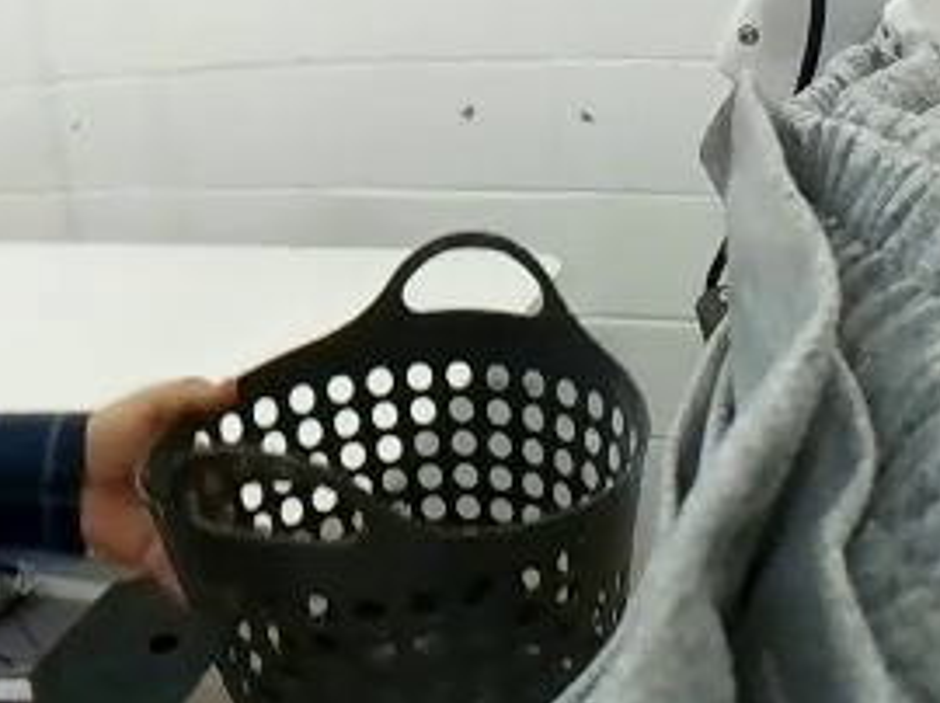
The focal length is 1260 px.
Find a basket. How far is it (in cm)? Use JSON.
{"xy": [398, 527], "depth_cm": 47.7}
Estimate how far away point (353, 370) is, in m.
0.676
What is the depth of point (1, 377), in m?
1.114
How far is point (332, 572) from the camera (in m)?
0.485
